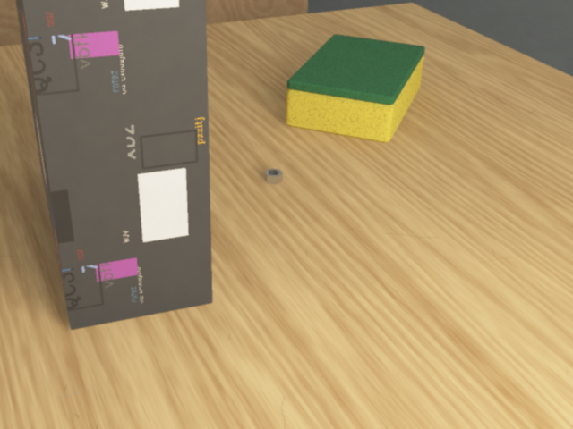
> The point at (188,228) vs the nut at (273,176), which is nearer the lens? Tell me briefly.
I'd say the point at (188,228).
> Can you tell how far the sponge at (355,88) is from the camera (inches)? Roughly is fine. Tell me briefly.
Its depth is about 19 inches.
> Compute the norm of the vector from the nut at (273,176) to the sponge at (355,88). Use inches. Roughly is fine. Tell me briefly.
My estimate is 4 inches.
> How much distance separates the camera from the point at (141,32) (inches)? Roughly is fine. Tell me briefly.
It's about 11 inches away.
> Roughly how far is the point at (141,32) from the point at (85,94) in the actual scene (inches)? Roughly is fine. Tell me briefly.
Looks like 1 inch.
> How far off is the point at (176,4) from whoever took this picture (inches)? Roughly is fine. Tell me briefly.
10 inches or so.
